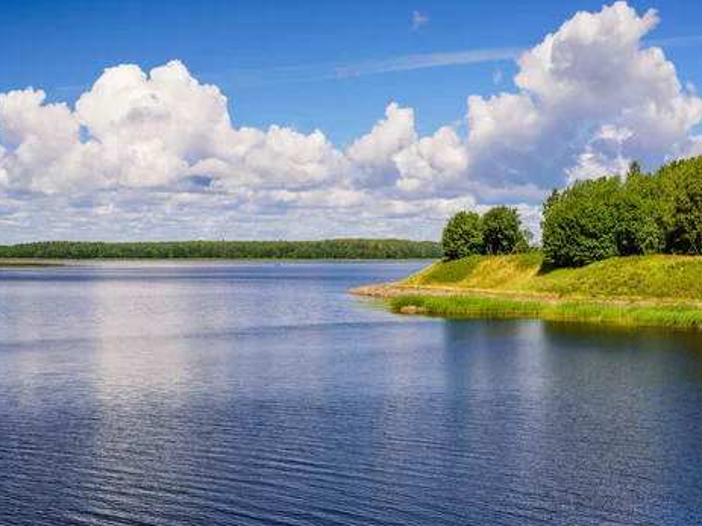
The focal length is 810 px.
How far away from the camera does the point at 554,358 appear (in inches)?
2495

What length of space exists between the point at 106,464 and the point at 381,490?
36.4 feet

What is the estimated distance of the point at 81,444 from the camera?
3472 cm

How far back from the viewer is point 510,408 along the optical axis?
142ft

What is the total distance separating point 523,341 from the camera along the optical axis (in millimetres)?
75237

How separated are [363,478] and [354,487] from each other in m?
1.10

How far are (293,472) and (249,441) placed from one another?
505 centimetres

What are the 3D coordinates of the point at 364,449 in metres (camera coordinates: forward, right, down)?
(34.25, 0.58, 7.89)

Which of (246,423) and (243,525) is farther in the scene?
(246,423)

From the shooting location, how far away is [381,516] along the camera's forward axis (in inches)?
1032

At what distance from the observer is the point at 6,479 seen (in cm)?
2974

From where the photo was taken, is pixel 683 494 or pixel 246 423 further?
pixel 246 423

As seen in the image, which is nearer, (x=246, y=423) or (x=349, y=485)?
(x=349, y=485)

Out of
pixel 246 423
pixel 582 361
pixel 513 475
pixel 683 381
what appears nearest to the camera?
pixel 513 475

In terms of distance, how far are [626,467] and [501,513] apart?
7874mm

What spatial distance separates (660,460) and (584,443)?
11.9 feet

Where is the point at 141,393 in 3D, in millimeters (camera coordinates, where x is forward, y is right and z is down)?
(46817, -12093, 7540)

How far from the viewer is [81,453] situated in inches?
1310

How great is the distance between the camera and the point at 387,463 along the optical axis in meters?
32.2

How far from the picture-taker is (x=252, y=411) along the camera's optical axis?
41.7 meters

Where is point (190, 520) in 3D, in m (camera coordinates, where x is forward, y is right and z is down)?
(25.77, -5.10, 8.19)

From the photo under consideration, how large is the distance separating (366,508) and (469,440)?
10.2m

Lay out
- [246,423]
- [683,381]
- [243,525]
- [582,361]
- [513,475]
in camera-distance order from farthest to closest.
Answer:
[582,361] > [683,381] > [246,423] > [513,475] > [243,525]
